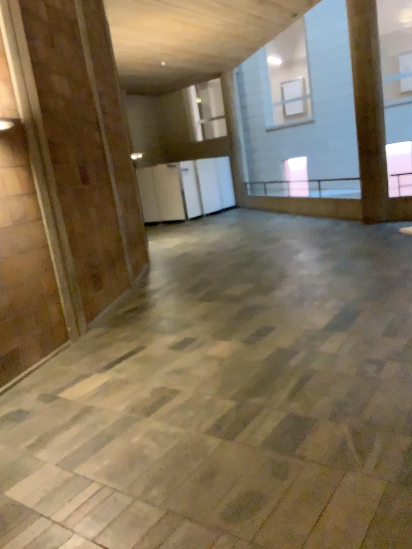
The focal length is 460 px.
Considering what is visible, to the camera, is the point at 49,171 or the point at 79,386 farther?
the point at 49,171

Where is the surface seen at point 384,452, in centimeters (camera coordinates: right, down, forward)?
(91, 92, 238)

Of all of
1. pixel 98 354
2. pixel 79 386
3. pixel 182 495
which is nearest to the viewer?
pixel 182 495

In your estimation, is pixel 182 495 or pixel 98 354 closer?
pixel 182 495

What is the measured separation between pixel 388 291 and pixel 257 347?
179 centimetres

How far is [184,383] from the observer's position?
137 inches

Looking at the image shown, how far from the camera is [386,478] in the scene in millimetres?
2199

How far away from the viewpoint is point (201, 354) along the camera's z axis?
4.02 meters

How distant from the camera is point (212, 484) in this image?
232cm

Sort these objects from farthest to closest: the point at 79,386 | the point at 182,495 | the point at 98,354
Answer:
the point at 98,354 → the point at 79,386 → the point at 182,495

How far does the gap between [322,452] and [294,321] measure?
6.83 ft

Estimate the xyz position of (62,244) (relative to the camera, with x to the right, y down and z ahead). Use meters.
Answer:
(-1.47, -0.29, 4.70)

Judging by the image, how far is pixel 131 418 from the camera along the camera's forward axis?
3.09 metres

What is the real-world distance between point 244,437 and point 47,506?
1.11m

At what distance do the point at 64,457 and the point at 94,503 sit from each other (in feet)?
1.73

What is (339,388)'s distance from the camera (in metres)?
3.08

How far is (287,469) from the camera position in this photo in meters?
2.35

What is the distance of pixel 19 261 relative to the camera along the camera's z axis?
4.13 metres

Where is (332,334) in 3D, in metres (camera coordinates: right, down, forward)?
(1.09, 0.53, 4.01)

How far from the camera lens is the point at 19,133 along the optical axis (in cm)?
423

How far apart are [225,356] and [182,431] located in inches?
44.4

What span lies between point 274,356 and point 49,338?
2169 millimetres
